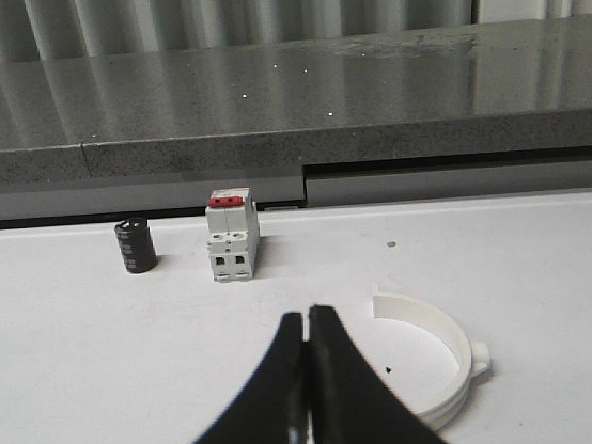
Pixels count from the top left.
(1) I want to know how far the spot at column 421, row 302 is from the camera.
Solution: 39.5 centimetres.
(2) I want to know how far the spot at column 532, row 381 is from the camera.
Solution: 34.4 centimetres.
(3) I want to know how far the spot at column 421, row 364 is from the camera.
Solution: 36.7 centimetres.
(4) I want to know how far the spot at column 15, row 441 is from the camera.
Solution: 34.3 centimetres.
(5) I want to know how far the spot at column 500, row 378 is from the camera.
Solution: 35.0 centimetres.
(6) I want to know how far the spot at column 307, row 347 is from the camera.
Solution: 9.8 centimetres.
